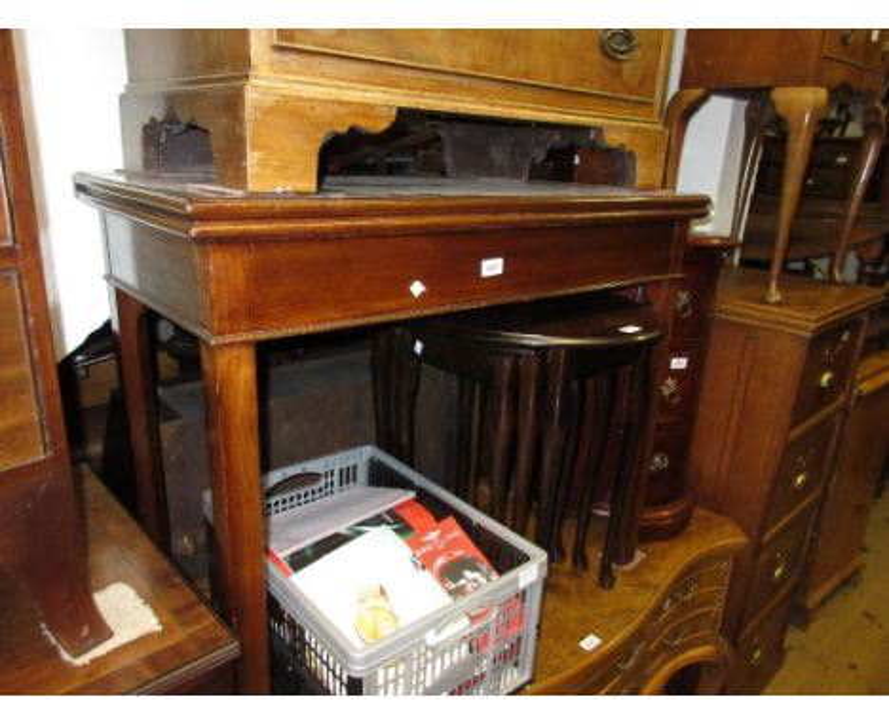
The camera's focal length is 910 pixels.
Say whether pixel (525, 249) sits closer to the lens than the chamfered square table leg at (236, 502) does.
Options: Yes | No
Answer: No
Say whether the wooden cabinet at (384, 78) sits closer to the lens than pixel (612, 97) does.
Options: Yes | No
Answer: Yes
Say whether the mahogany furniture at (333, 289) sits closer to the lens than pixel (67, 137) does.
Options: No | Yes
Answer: Yes
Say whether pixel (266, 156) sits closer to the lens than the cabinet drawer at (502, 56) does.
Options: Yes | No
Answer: Yes
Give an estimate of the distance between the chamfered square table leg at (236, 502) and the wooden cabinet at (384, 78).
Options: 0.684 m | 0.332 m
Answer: 0.684 m
